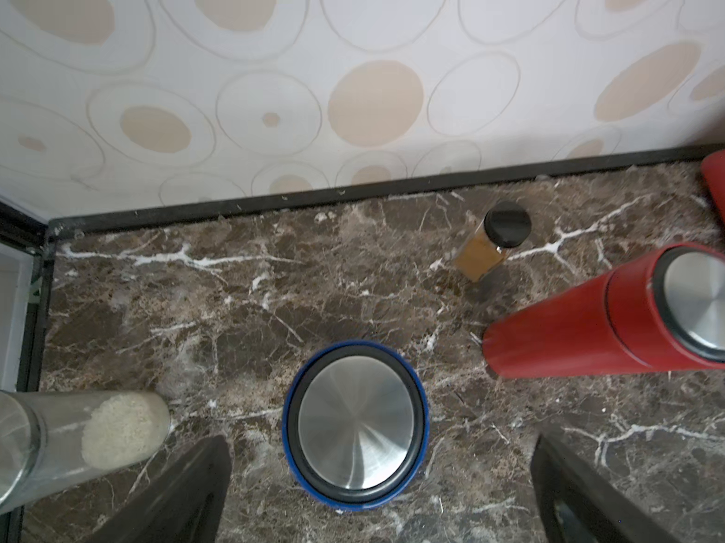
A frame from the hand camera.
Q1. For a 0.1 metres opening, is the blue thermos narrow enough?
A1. yep

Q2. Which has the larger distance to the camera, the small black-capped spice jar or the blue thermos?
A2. small black-capped spice jar

